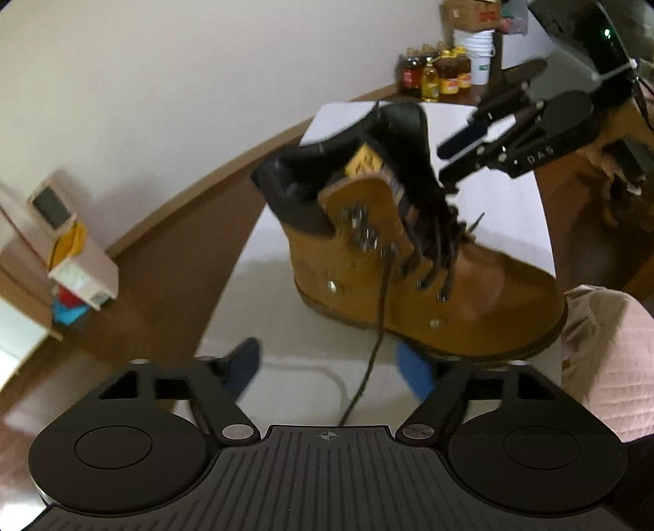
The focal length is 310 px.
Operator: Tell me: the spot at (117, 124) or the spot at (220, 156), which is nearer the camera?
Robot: the spot at (117, 124)
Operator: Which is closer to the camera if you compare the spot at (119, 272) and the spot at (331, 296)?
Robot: the spot at (331, 296)
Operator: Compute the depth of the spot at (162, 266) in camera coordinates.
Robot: 4.7 ft
